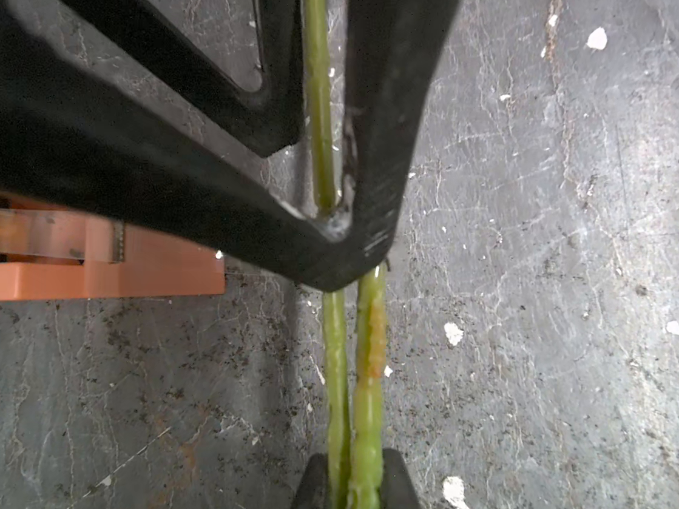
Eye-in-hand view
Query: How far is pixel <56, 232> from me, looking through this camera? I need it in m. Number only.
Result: 0.143
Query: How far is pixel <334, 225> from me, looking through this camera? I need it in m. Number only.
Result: 0.069
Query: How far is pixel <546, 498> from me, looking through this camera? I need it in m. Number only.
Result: 0.136
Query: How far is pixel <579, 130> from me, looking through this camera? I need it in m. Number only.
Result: 0.142
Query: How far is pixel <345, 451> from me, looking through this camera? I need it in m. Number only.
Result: 0.083
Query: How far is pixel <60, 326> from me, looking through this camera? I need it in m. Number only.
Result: 0.186
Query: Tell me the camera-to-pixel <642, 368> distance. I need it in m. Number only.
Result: 0.132
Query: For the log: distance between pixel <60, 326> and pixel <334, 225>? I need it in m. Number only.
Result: 0.173
